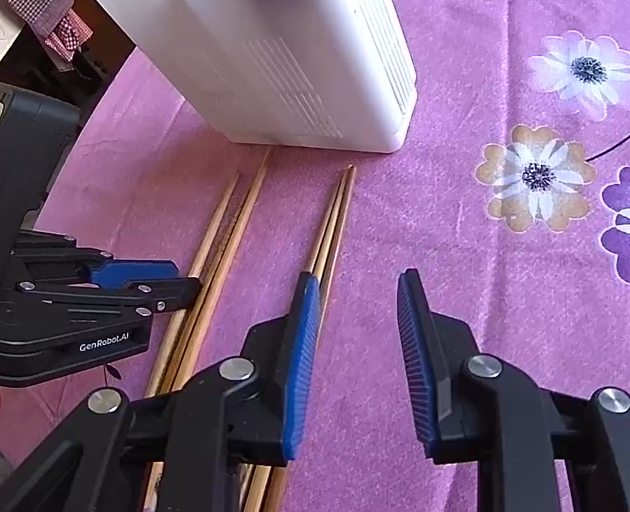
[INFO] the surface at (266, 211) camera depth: 0.261 meters
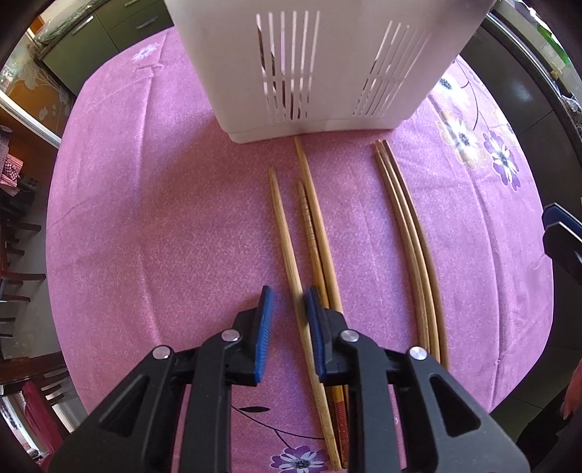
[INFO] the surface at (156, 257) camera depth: 0.131 meters
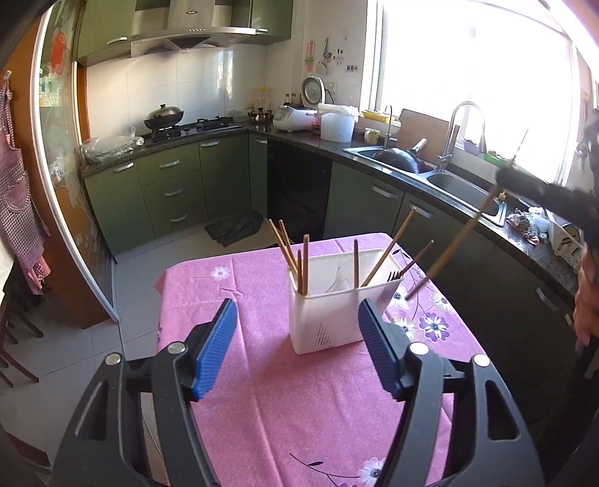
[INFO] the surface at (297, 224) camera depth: 1.521 meters
